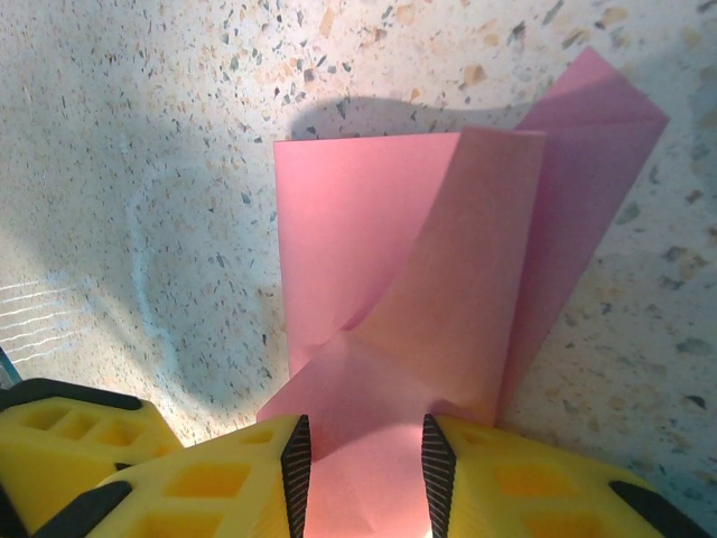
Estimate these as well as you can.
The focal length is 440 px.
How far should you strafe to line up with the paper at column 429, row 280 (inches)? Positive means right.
0.5
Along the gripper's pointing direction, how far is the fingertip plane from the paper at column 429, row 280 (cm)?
0.7
